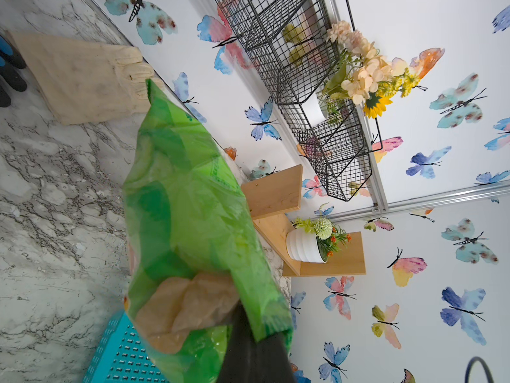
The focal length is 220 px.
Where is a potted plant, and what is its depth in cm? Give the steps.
Position in the image: (316, 238)
Endpoints: (286, 239), (350, 239)
Apparent size = 350 - 286 = 64 px
True size ≈ 21.3 cm
Distance = focal length * true size / apparent size = 220 * 21.3 / 64 = 73.2 cm
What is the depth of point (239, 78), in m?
0.551
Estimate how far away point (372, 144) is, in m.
0.662
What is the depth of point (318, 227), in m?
0.693
